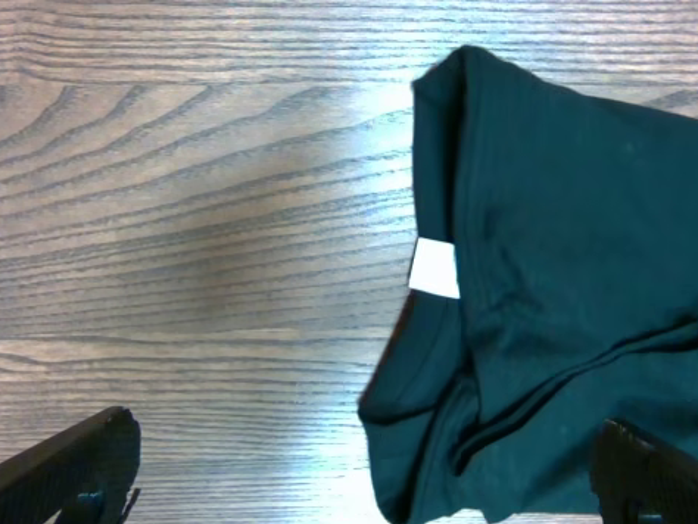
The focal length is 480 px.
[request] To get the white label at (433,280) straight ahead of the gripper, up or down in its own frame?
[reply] Down.
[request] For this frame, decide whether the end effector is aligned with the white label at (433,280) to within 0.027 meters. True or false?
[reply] False.
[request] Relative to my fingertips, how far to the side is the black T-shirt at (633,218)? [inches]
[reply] Right by 5.3 inches.
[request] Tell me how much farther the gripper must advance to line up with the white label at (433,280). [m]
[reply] 0.145 meters.
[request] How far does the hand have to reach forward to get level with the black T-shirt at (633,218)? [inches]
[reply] 6.1 inches.
